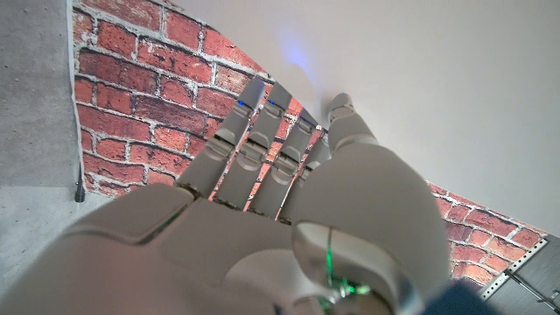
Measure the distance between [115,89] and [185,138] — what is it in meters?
0.202

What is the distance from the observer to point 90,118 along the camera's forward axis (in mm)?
538

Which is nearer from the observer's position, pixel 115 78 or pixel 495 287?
pixel 115 78

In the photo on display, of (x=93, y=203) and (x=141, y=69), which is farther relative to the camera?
(x=93, y=203)

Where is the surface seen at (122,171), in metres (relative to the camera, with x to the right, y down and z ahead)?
(-0.496, 0.022, 0.603)

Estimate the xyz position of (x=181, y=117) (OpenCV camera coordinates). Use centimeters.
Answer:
(-29.4, -12.5, 56.5)

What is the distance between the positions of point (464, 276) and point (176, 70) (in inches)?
49.19

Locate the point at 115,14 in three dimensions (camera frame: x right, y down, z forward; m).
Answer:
(-0.398, -0.330, 0.466)

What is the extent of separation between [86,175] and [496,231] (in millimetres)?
1427

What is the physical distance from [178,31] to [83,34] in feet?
0.741

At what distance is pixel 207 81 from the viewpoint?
53.6cm

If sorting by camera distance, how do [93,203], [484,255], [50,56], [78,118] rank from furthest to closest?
[484,255] > [93,203] > [78,118] > [50,56]

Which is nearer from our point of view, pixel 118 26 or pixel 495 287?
pixel 118 26

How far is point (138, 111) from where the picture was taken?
0.546 metres

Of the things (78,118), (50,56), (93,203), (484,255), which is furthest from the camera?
(484,255)

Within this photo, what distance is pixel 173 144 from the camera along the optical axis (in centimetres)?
59.2

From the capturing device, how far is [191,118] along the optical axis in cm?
56.9

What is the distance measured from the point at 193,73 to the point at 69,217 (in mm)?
604

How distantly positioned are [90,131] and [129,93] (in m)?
0.159

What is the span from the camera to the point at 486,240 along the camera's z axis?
751 millimetres

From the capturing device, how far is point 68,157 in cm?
57.0

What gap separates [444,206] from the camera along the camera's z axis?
0.684 metres

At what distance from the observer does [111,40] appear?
48.5 centimetres
